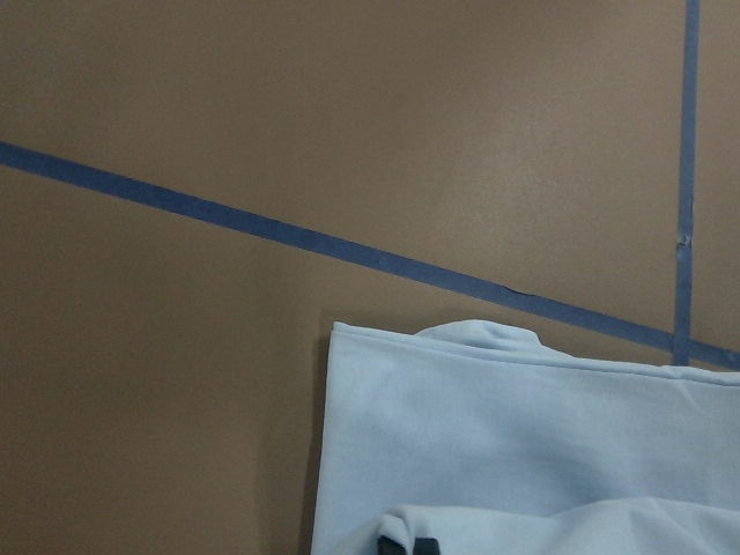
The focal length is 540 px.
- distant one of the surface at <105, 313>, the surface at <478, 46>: The surface at <478, 46>
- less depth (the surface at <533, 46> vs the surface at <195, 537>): The surface at <195, 537>
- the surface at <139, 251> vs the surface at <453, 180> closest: The surface at <139, 251>
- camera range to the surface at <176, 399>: 0.224 m
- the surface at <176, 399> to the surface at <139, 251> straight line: 0.067 m
